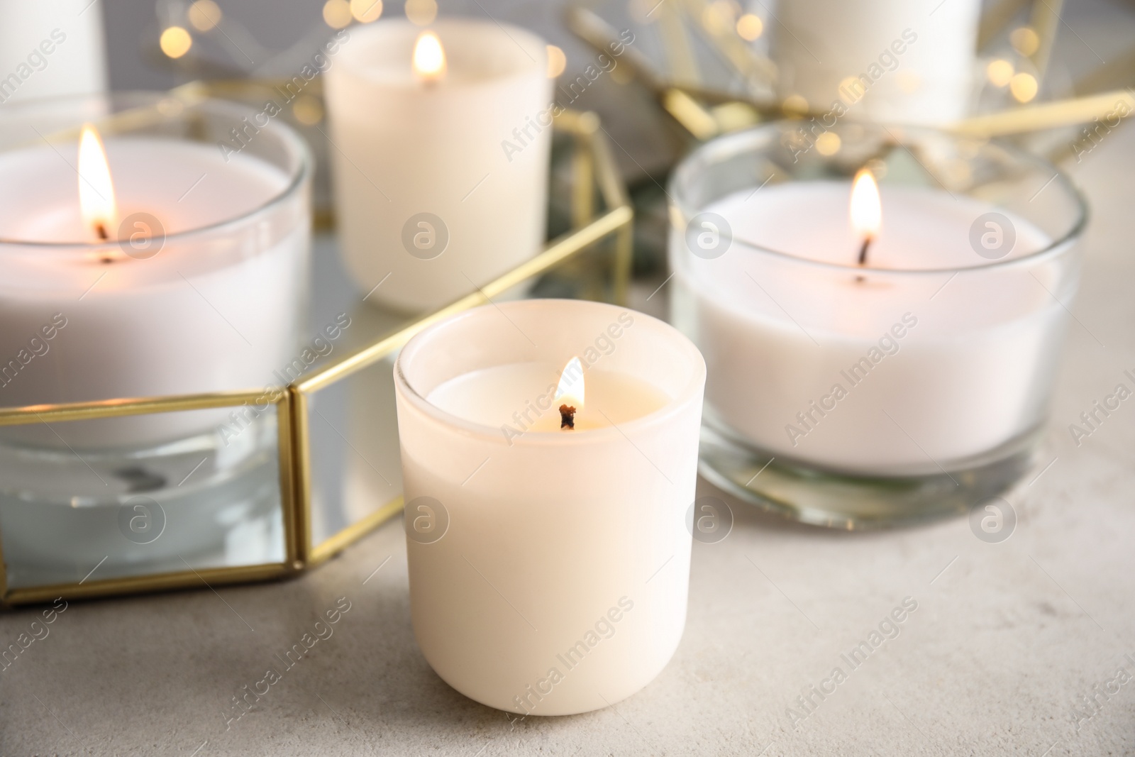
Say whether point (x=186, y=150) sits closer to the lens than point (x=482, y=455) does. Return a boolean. False
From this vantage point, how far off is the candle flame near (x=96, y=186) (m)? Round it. ~0.47 m.
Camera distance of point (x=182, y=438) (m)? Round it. ~0.47 m.
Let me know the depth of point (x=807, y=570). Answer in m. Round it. ~0.47 m.
